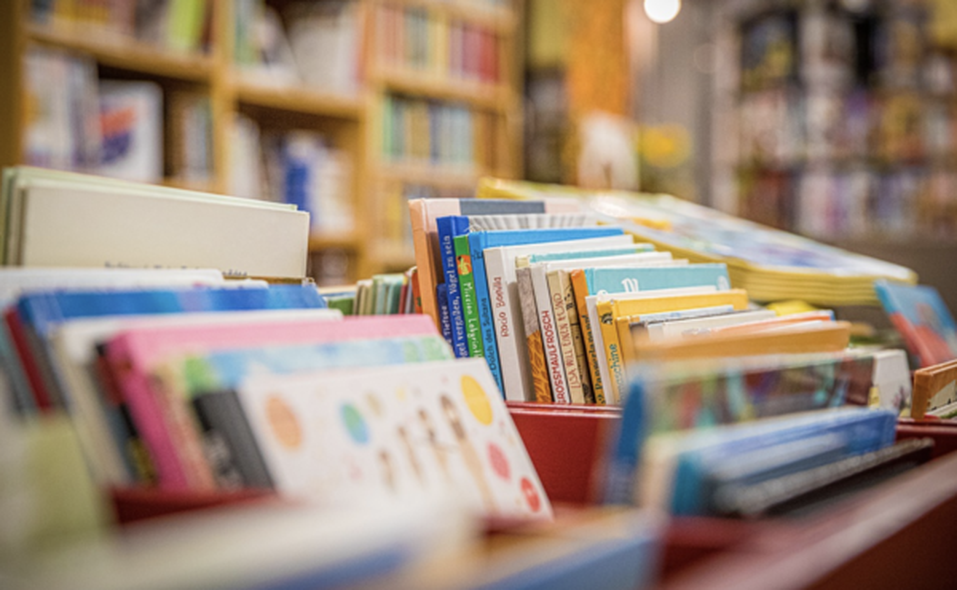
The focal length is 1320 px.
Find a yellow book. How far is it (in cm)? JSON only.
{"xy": [752, 343], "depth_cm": 105.8}
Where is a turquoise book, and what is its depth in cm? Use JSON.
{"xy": [482, 278], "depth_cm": 131.0}
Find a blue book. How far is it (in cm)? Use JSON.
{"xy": [158, 302], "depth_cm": 99.5}
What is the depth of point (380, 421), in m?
0.974
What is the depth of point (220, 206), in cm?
120.4
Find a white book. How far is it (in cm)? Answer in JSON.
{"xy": [85, 380], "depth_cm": 89.5}
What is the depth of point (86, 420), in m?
0.892
